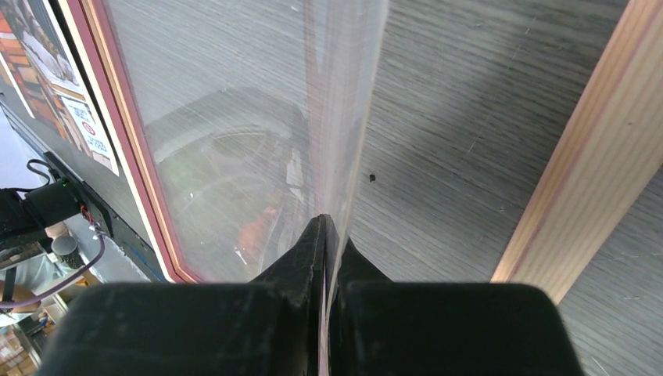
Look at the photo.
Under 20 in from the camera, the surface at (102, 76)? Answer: yes
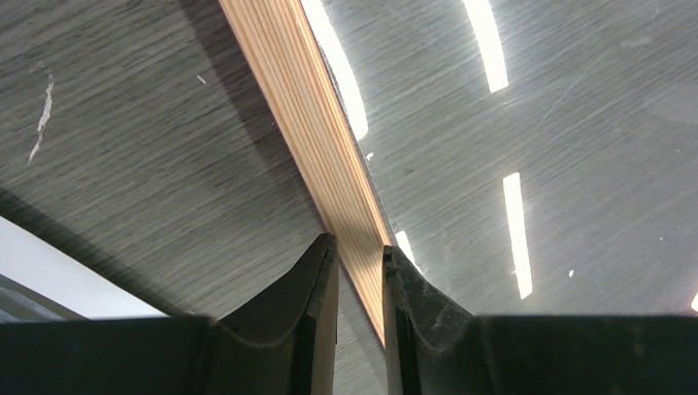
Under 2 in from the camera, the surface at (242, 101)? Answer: no
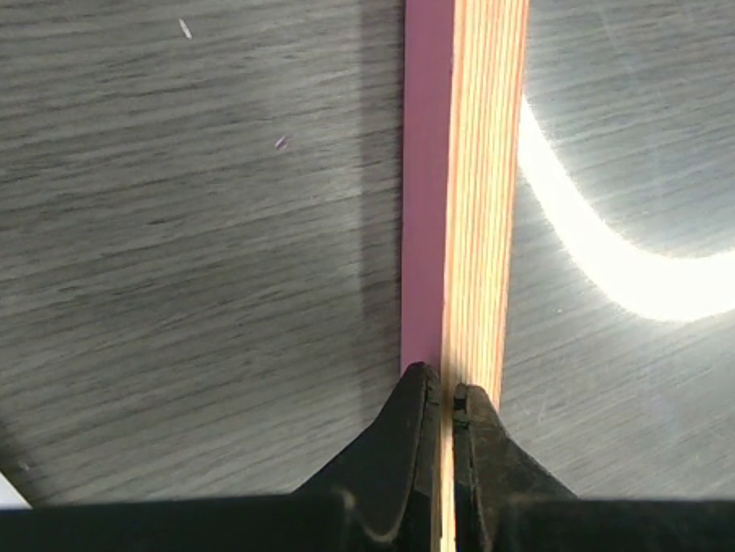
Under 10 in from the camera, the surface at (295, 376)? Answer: yes
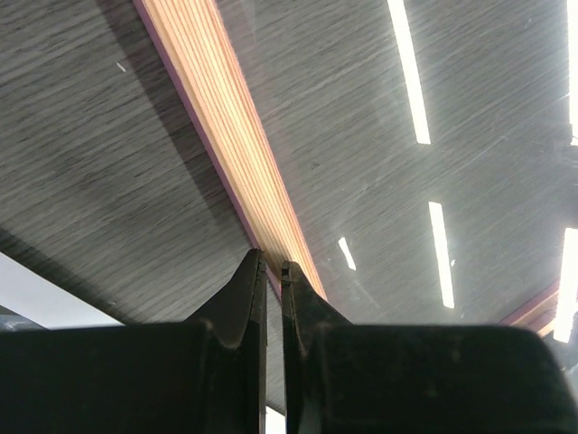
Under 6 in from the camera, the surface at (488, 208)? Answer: no
